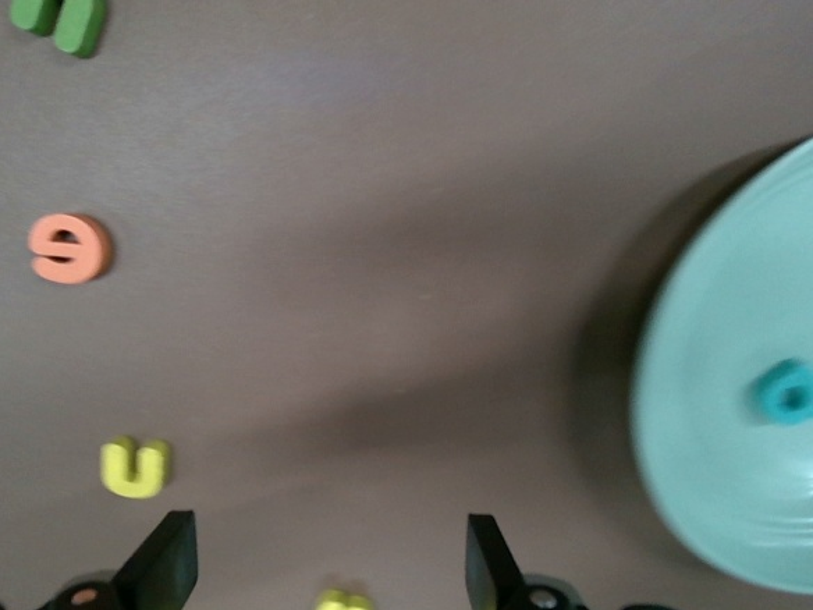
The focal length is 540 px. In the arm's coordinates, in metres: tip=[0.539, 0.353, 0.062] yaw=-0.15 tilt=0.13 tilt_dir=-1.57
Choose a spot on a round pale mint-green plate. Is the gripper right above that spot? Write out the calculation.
Round pale mint-green plate: pixel (724, 467)
Going straight down, the gripper lands at: (340, 439)
Gap right in the image ≈ 0.166 m
Gap up in the image ≈ -0.015 m
Image right, in the arm's axes = (cos(yaw), sin(yaw)) = (cos(-0.15), sin(-0.15)) = (0.989, -0.149)
Image up, in the arm's axes = (-sin(yaw), cos(yaw)) = (0.149, 0.989)
Move = gap right · image right + gap up · image up = 0.166 · (0.989, -0.149) + (-0.015) · (0.149, 0.989) = (0.162, -0.040) m
New position = tip + move = (0.539, 0.353) + (0.162, -0.040) = (0.701, 0.313) m
Length of the move = √(0.162² + (-0.040)²) = 0.167 m
Lined up (within 0.02 m)? 0.167 ≥ 0.02, so no
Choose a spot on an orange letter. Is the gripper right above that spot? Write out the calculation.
Orange letter: pixel (71, 244)
Going straight down, the gripper lands at: (340, 439)
Gap right in the image ≈ -0.097 m
Gap up in the image ≈ 0.084 m
Image right, in the arm's axes = (cos(yaw), sin(yaw)) = (cos(-0.15), sin(-0.15)) = (0.989, -0.149)
Image up, in the arm's axes = (-sin(yaw), cos(yaw)) = (0.149, 0.989)
Move = gap right · image right + gap up · image up = -0.097 · (0.989, -0.149) + 0.084 · (0.149, 0.989) = (-0.083, 0.098) m
New position = tip + move = (0.539, 0.353) + (-0.083, 0.098) = (0.456, 0.451) m
Length of the move = √((-0.083)² + 0.098²) = 0.128 m
Lined up (within 0.02 m)? 0.128 ≥ 0.02, so no
